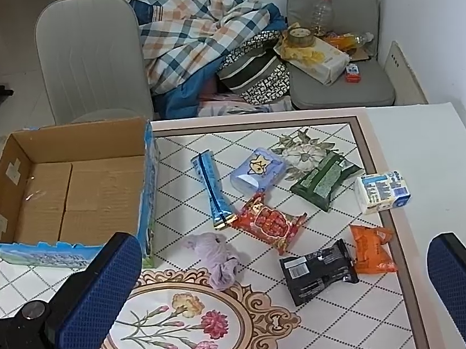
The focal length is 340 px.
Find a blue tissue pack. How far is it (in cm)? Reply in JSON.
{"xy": [258, 177], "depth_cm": 64.9}
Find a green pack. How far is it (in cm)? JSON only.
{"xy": [323, 180], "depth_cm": 64.1}
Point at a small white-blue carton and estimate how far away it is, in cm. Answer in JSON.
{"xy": [383, 192], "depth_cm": 62.0}
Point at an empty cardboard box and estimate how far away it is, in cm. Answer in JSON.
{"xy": [70, 199], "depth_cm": 60.1}
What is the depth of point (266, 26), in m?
1.272
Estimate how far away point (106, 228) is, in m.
0.570
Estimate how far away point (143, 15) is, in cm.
118.0
